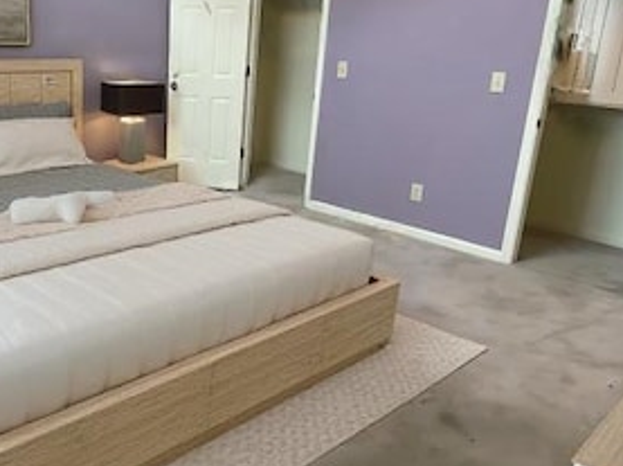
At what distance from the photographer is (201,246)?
217 cm

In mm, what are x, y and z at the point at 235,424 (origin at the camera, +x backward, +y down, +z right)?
(-2022, 649, -283)

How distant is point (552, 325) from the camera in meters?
3.25

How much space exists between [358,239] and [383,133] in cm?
206

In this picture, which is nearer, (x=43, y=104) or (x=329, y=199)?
(x=43, y=104)

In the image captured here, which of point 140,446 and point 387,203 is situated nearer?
point 140,446

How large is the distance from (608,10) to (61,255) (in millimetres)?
4195

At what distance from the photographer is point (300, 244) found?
232cm

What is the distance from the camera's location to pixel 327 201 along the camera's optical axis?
4773mm

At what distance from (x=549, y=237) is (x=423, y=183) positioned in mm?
1070

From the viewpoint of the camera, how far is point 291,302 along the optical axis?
85.3 inches

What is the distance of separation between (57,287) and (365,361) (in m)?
1.39

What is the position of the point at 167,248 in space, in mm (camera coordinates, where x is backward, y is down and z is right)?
(-2112, 57, -550)

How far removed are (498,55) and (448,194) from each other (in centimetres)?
92

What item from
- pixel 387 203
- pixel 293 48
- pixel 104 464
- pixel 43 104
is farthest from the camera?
pixel 293 48

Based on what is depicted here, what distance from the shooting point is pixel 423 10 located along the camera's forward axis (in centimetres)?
404

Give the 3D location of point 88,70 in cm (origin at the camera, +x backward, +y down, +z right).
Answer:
(-399, -122, -166)

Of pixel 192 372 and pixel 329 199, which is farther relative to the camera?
pixel 329 199

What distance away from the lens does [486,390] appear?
2.56 m

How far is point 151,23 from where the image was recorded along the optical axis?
14.4 feet

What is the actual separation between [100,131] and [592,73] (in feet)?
11.6

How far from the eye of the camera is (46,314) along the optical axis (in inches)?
59.2

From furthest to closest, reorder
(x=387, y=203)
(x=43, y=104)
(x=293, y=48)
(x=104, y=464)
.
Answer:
(x=293, y=48) → (x=387, y=203) → (x=43, y=104) → (x=104, y=464)
